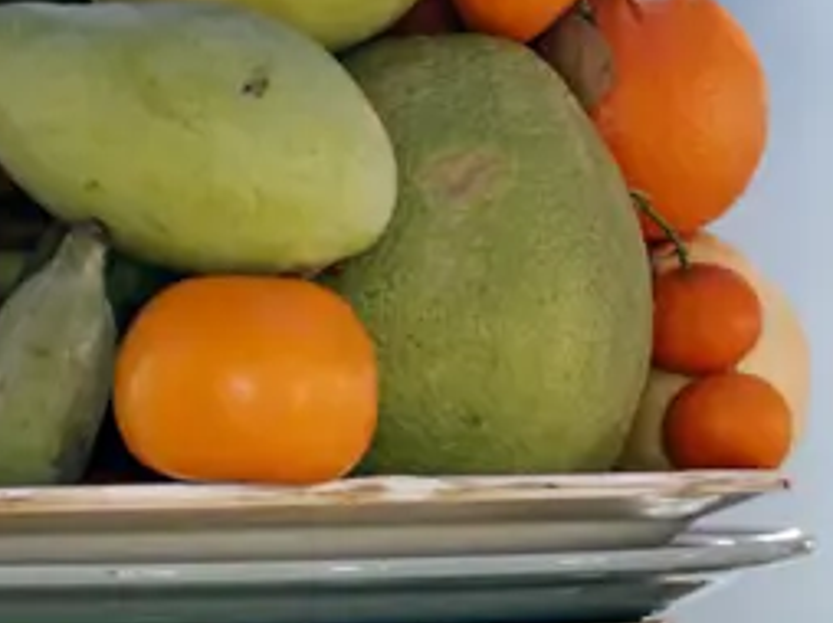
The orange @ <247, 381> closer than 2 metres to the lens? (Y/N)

Y

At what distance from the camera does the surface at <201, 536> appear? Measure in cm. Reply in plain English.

The estimated depth of the surface at <201, 536> from the camera is 138.8 centimetres.

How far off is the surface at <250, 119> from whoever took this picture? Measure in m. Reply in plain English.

The surface at <250, 119> is at a depth of 1.418 metres.

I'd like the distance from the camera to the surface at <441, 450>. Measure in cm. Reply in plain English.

The surface at <441, 450> appears at a camera distance of 147.0 centimetres.

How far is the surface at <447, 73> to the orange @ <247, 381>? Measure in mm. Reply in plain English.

The surface at <447, 73> and the orange @ <247, 381> are 167 millimetres apart.

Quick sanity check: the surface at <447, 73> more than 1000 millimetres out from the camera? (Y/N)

Y

